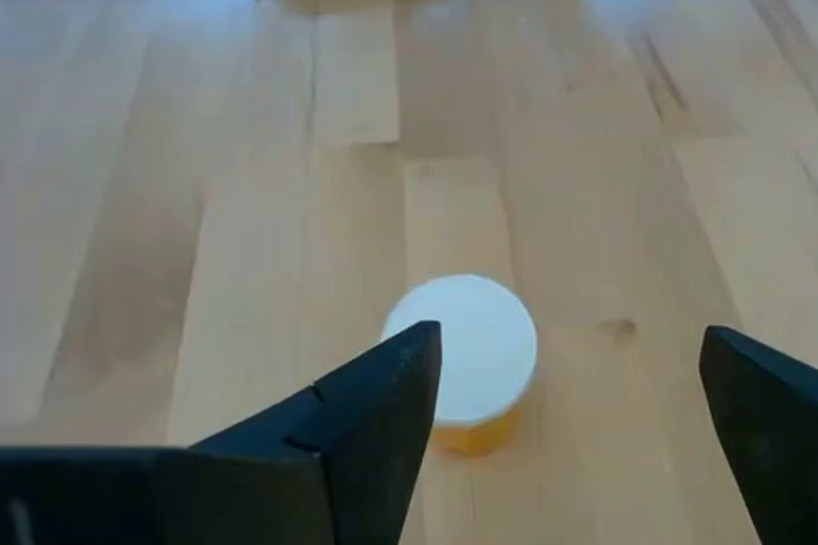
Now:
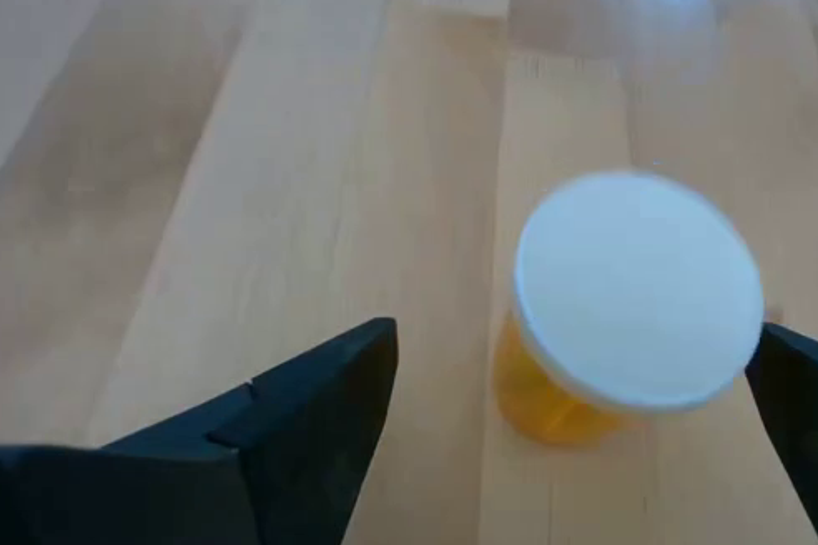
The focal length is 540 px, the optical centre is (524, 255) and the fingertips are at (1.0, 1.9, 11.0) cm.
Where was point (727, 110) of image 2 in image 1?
[581, 170]
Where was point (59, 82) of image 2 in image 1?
[81, 270]
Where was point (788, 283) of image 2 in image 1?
[637, 298]
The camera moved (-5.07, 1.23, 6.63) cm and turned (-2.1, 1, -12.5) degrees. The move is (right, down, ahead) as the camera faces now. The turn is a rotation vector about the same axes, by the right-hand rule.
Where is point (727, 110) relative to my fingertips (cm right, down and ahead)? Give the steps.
Match in image 1: (581, 170)
Lens distortion: small
Without the rotation = (581, 170) rotated by (2.1, -1, 12.5) degrees = (591, 163)
Parallax in x = 591 - 727 = -136 px
Pixels from centre = 591 - 524 = 67 px
Depth = (focal length * move right - pixels from centre * move ahead) / parallax = (540 * (-5.07) - 67 * 6.63) / (-136) = (-2737.8 - 444.21) / (-136) = -3182.01 / (-136) = 23.4 cm
Right of the camera = (x - centre x) * depth / focal length = (727 - 524) * 23.4 / 540 = 8.8 cm
Down from the camera = (y - centre y) * depth / focal length = (110 - 255) * 23.4 / 540 = -6.3 cm
From the fingertips = (right, down, depth) - fingertips = (8.8, -6.3, 23.4) - (1.0, 1.9, 11.0) = (7.8, -8.2, 12.4) cm
Is that point where the fingertips would close? no
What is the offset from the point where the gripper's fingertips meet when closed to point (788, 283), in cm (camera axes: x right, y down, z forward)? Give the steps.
Match in image 1: (637, 298)
Lens distortion: small
Without the rotation = (637, 298) rotated by (2.1, -1, 12.5) degrees = (617, 300)
Parallax in x = 617 - 788 = -171 px
Pixels from centre = 617 - 524 = 93 px
Depth = (focal length * move right - pixels from centre * move ahead) / parallax = (540 * (-5.07) - 93 * 6.63) / (-171) = (-2737.8 - 616.59) / (-171) = -3354.39 / (-171) = 19.6 cm
Right of the camera = (x - centre x) * depth / focal length = (788 - 524) * 19.6 / 540 = 9.6 cm
Down from the camera = (y - centre y) * depth / focal length = (283 - 255) * 19.6 / 540 = 1.0 cm
From the fingertips = (right, down, depth) - fingertips = (9.6, 1.0, 19.6) - (1.0, 1.9, 11.0) = (8.6, -0.9, 8.6) cm
Is that point where the fingertips would close? no
